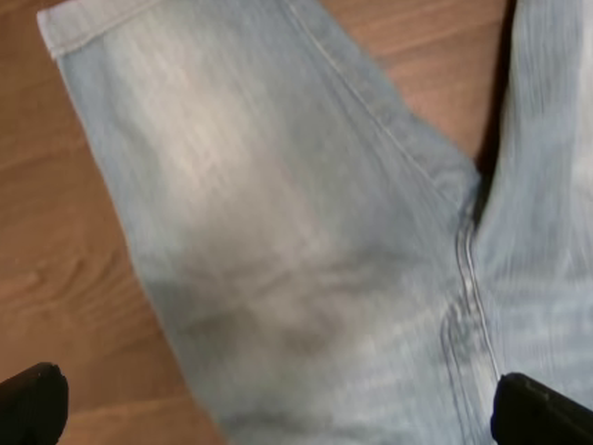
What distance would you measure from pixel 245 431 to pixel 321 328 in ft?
0.34

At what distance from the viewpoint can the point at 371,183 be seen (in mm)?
352

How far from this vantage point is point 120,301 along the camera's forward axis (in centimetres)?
35.6

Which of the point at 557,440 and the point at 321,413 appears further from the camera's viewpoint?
the point at 321,413

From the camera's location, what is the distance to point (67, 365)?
0.36 meters

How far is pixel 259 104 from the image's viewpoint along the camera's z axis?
35.3cm

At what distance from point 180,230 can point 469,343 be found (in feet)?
0.80

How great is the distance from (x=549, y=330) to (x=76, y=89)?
419 millimetres

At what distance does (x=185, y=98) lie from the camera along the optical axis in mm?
354

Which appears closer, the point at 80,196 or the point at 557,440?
the point at 557,440

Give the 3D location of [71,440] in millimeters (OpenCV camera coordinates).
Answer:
(-185, 179, 357)

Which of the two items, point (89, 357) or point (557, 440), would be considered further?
point (89, 357)

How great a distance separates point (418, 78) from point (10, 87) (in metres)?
0.33

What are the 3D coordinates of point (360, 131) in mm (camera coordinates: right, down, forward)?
(49, -70, 352)

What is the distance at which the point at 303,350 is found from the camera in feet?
1.16

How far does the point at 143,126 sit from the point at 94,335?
0.567 ft

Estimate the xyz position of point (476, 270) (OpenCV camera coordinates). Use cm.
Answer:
(13.9, 3.7, 35.2)

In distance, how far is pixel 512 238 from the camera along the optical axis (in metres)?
0.35

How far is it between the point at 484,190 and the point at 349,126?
11.5 cm

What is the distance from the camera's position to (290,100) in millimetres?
353

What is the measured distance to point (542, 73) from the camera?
350 mm
